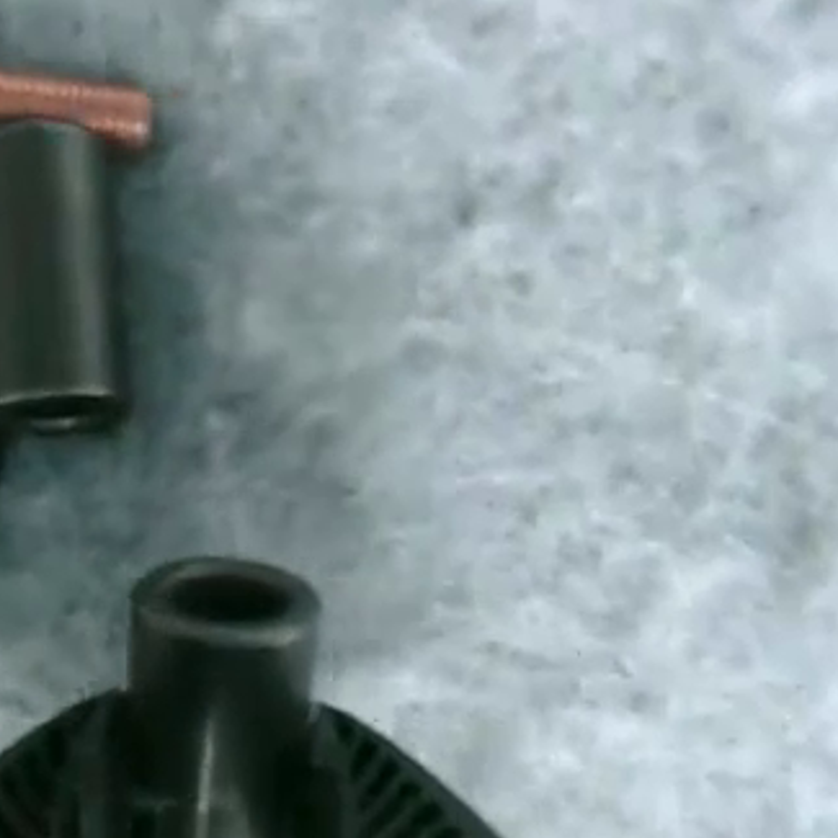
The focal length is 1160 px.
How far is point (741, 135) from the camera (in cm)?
14.7
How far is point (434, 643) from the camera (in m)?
0.147
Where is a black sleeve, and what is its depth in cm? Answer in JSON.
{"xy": [223, 669], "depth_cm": 11.0}
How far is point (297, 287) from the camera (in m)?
0.148
